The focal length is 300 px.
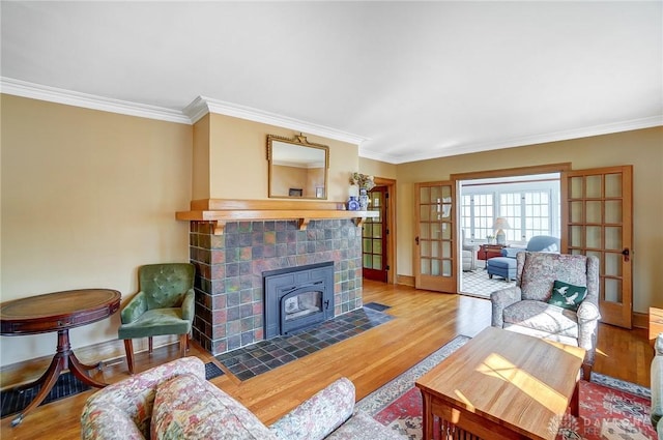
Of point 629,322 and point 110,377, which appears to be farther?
point 629,322

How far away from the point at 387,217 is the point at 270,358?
3.75 meters

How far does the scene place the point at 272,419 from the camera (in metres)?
1.99

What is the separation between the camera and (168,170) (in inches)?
125

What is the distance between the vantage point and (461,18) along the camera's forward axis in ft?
5.56

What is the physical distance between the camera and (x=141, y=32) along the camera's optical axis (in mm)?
1817

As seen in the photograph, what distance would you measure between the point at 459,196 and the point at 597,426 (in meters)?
3.67

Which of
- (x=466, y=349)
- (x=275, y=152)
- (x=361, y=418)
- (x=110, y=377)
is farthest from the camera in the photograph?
(x=275, y=152)

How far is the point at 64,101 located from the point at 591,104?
5003 mm

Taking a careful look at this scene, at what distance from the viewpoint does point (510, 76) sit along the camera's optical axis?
2.40 meters

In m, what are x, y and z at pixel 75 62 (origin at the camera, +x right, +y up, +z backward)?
(-1.86, 1.14, -2.15)

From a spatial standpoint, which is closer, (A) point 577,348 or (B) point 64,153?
(A) point 577,348

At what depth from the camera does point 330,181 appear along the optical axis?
3.99m

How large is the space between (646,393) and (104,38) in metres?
4.52

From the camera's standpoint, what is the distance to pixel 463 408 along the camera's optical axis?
5.01 feet

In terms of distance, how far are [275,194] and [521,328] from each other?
2811 mm

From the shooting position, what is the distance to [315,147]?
3.75 m

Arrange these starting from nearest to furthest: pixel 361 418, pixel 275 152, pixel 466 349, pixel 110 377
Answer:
pixel 361 418
pixel 466 349
pixel 110 377
pixel 275 152

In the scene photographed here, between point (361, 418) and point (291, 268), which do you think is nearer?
point (361, 418)

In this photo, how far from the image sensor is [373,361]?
277 centimetres

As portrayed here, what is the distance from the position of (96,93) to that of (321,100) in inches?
79.5

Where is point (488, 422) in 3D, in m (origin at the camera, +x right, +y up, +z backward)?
(0.77, -1.00, -1.46)

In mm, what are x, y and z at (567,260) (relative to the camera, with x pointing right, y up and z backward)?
(2450, -420, -3084)
